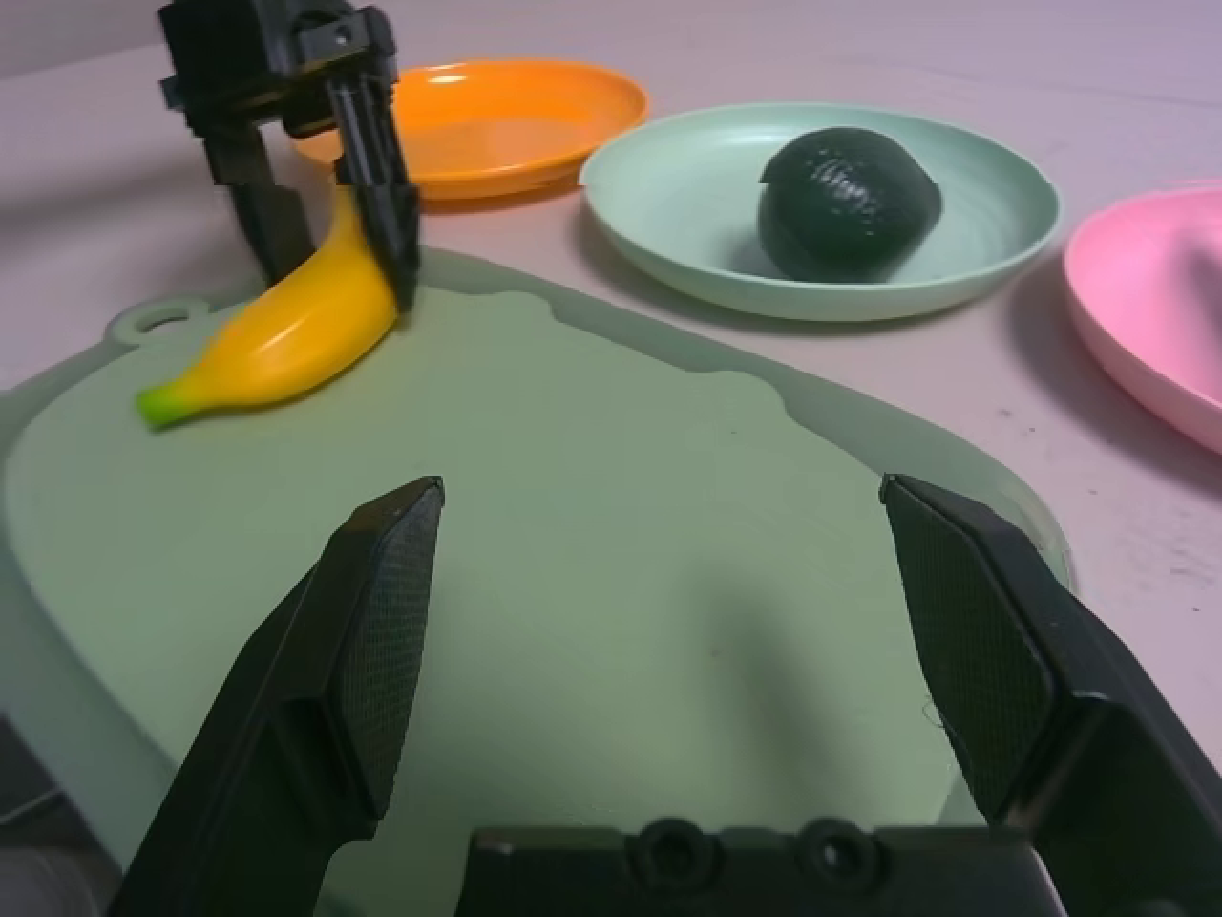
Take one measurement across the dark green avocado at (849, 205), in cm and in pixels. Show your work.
True size ~ 6.6 cm
Opposite edges: (760, 205), (942, 205)
Size in pixels = 942 - 760 = 182 px
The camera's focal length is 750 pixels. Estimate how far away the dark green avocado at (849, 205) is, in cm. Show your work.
Depth = focal length * true size / size in pixels = 750 * 6.6 / 182 = 27.2 cm
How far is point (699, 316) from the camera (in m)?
0.272
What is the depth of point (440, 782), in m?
0.149
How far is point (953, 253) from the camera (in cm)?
29.7
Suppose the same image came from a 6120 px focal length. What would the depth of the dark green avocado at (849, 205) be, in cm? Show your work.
Depth = focal length * true size / size in pixels = 6120 * 6.6 / 182 = 221.9 cm
